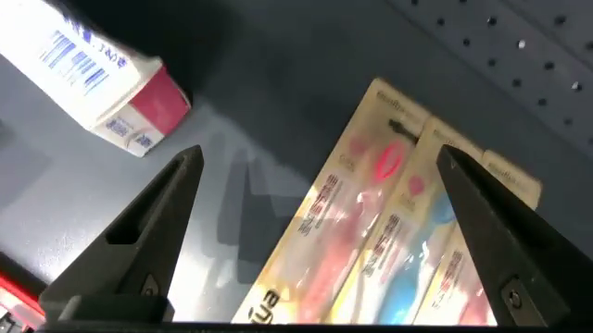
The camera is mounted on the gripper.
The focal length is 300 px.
How far is the spot at pixel [552, 15] from where the picture was taken?
A: 0.405 meters
B: 0.187 meters
C: 0.876 meters
D: 0.087 meters
Answer: B: 0.187 meters
i need the depth for the spot at pixel [510, 108]
A: 0.431 meters
B: 0.235 meters
C: 1.445 meters
D: 0.789 meters
Answer: B: 0.235 meters
The spot at pixel [430, 114] is how far from the camera?
A: 0.221 meters
B: 0.445 meters
Answer: A: 0.221 meters
